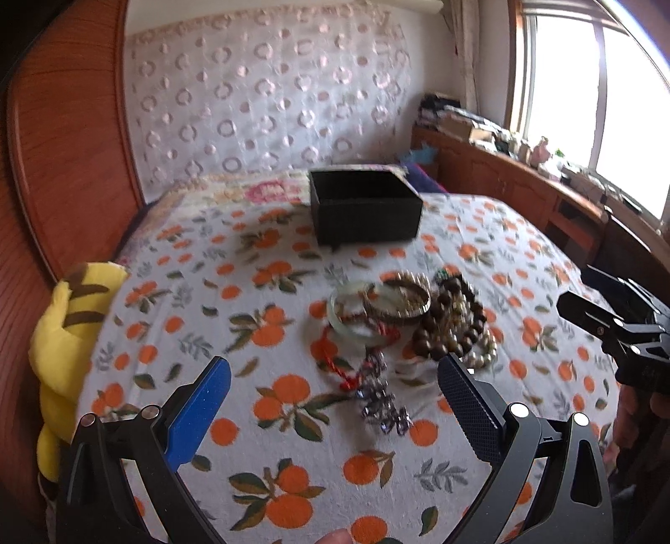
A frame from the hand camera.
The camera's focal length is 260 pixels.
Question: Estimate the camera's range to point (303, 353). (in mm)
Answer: 196 mm

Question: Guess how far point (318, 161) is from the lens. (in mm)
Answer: 2032 mm

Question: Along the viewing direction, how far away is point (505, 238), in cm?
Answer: 34.5 cm

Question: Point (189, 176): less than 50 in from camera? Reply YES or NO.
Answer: NO

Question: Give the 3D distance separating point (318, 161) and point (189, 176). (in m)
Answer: 1.119 m

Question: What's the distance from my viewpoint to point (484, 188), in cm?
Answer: 140.8 cm

